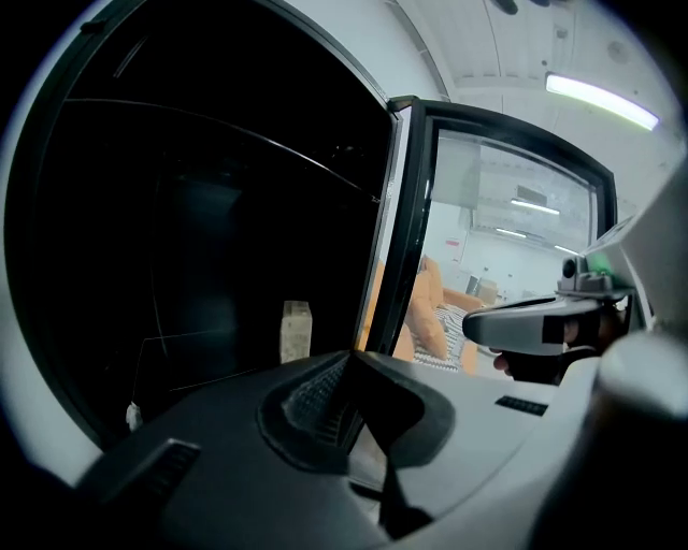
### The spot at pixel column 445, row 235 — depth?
1922 mm

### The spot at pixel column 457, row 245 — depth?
2000 mm

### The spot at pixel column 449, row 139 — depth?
176 mm

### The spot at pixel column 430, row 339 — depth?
708 mm

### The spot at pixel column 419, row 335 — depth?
754 mm

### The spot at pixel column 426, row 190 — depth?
189 mm

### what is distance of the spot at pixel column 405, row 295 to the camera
213 mm

